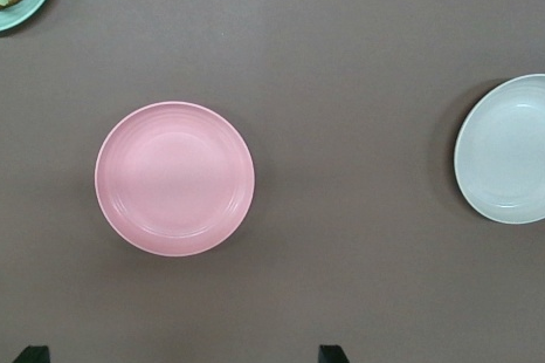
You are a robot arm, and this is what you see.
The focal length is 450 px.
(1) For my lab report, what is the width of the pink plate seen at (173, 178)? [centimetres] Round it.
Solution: Just about 20 cm.
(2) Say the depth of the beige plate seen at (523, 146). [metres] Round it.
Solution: Estimated at 0.59 m.
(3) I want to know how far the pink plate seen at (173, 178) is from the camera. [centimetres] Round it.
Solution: I'd estimate 58 cm.
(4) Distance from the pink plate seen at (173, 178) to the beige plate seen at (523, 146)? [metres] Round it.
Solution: About 0.46 m.
